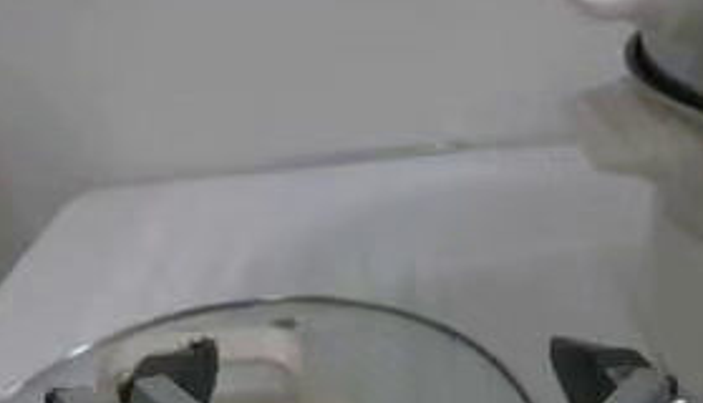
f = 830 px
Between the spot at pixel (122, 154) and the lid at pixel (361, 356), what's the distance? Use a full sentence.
A string stretched from the spot at pixel (122, 154) to the lid at pixel (361, 356) would measure 35.1cm.
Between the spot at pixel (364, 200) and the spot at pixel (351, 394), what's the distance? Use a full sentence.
A string stretched from the spot at pixel (364, 200) to the spot at pixel (351, 394) would measure 23.3cm.
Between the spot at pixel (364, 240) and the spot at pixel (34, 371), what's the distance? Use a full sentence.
A string stretched from the spot at pixel (364, 240) to the spot at pixel (34, 371) would measure 22.1cm.
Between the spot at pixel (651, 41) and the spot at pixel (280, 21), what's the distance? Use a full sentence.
A string stretched from the spot at pixel (651, 41) to the spot at pixel (280, 21) would measure 36.2cm.
